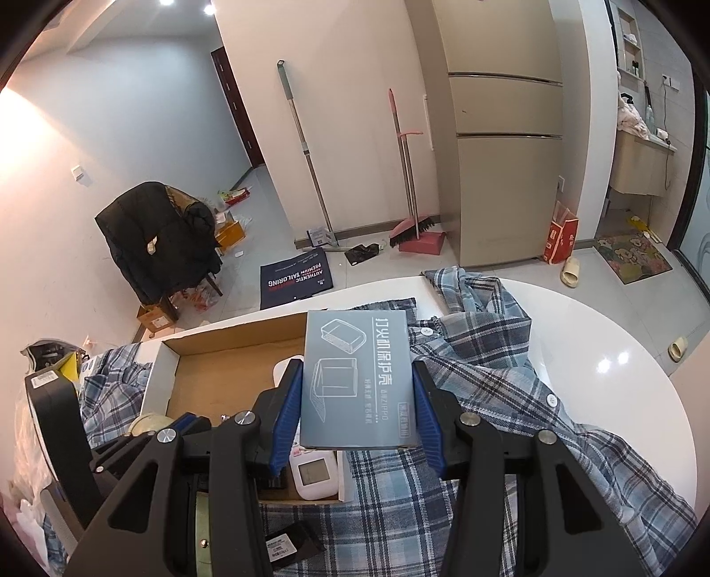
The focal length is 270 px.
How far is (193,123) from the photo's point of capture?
229.2 cm

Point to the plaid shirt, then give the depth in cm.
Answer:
(488, 377), 19.8 cm

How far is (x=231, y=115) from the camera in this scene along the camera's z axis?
3133mm

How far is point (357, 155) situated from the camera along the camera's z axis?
4.436 feet

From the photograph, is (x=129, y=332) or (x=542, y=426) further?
(x=129, y=332)

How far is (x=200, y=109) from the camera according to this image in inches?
93.86

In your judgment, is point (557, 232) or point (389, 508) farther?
point (557, 232)

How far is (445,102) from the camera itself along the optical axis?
847mm

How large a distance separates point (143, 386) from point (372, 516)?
338 mm

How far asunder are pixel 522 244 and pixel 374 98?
1.066 meters

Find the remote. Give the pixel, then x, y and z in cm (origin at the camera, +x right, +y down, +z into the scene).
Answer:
(313, 475), at (-3.4, 14.8, 18.8)

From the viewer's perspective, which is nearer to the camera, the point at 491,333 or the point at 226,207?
the point at 491,333

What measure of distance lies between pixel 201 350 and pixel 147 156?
2500mm

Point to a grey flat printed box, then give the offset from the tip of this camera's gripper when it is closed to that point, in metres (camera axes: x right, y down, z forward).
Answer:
(359,377), offset (0.001, -0.003, -0.020)

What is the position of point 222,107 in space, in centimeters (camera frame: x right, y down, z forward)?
(-188.3, -270.8, 288.3)

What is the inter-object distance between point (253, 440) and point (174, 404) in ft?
0.984

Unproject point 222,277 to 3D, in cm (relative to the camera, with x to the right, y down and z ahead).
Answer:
(-95.2, -14.0, 181.8)

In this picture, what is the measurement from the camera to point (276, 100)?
1.120 m

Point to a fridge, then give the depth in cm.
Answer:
[501, 155], 88.1 cm

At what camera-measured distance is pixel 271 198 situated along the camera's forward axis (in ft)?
8.652

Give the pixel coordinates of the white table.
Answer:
(621,355)

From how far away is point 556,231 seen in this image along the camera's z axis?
109.1cm
